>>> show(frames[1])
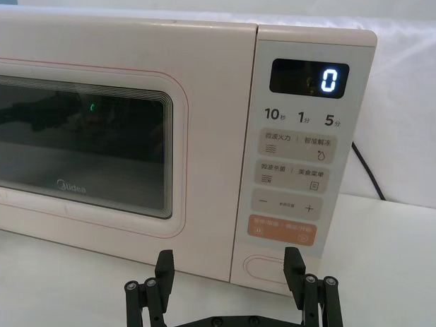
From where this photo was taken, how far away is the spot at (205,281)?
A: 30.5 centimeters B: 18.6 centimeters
A

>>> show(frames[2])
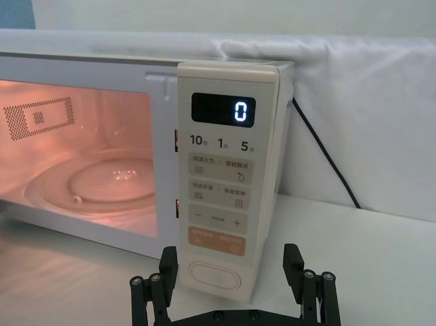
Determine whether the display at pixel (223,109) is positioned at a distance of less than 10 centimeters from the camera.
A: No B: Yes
A

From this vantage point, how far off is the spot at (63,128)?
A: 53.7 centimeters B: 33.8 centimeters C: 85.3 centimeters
A

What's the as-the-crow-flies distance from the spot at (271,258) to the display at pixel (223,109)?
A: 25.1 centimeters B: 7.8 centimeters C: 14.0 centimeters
A

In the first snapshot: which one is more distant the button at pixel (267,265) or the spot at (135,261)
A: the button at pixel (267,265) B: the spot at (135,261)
B

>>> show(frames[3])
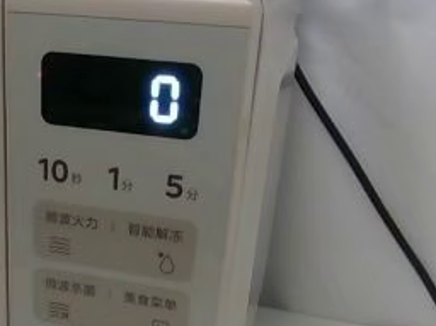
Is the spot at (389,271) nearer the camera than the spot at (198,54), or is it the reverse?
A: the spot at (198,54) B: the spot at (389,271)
A

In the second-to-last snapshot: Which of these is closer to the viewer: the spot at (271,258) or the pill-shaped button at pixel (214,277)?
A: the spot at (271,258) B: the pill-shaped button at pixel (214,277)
B

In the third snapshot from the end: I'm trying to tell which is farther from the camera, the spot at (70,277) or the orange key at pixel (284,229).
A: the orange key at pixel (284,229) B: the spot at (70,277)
B

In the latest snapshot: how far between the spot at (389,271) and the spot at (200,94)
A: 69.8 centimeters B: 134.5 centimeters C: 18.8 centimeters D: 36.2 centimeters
D

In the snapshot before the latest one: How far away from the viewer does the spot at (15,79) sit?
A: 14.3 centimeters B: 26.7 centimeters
B

